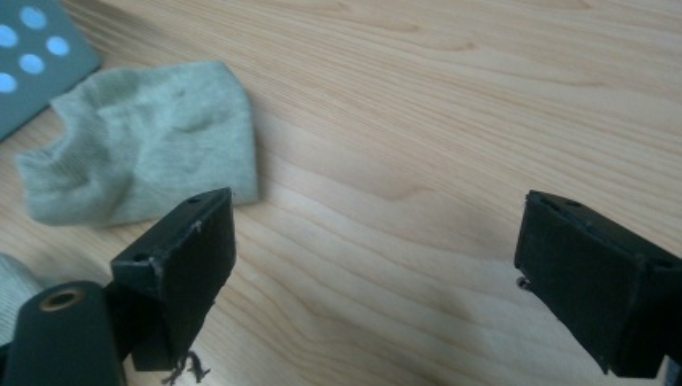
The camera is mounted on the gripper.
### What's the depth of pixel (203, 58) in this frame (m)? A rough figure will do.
0.20 m.

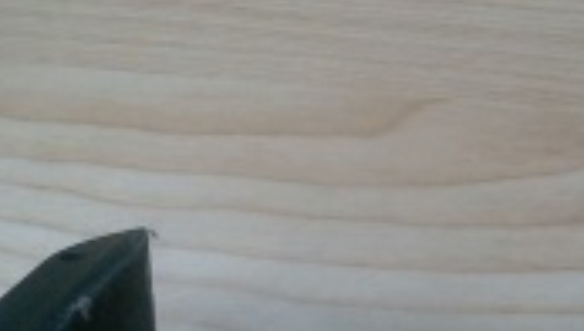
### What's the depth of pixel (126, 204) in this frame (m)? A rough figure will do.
0.16 m.

